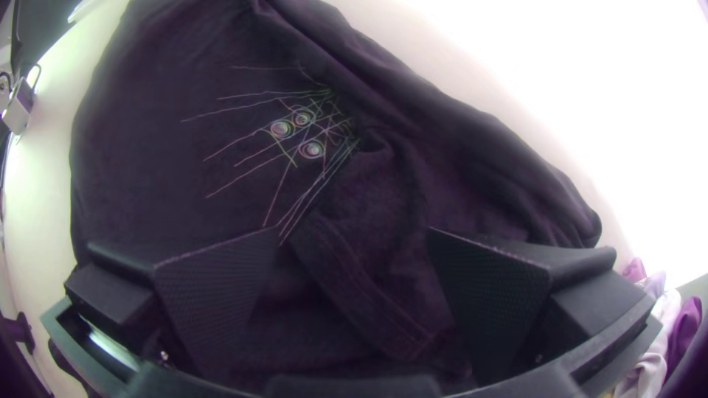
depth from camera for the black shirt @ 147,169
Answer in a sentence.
The scene depth at the black shirt @ 147,169 is 14.3 cm.
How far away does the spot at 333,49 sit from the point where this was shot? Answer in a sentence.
The spot at 333,49 is at a depth of 20.3 cm.
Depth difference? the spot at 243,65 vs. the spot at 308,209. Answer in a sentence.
The camera's distance to the spot at 243,65 is greater than its distance to the spot at 308,209 by 4.3 cm.
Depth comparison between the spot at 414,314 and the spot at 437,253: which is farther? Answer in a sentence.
As for the spot at 414,314 and the spot at 437,253, the farther away is the spot at 414,314.
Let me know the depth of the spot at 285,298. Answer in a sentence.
The scene depth at the spot at 285,298 is 12.6 cm.
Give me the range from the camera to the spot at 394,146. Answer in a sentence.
The camera sees the spot at 394,146 at a depth of 17.0 cm.
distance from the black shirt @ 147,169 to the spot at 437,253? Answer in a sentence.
distance from the black shirt @ 147,169 to the spot at 437,253 is roughly 19.8 cm
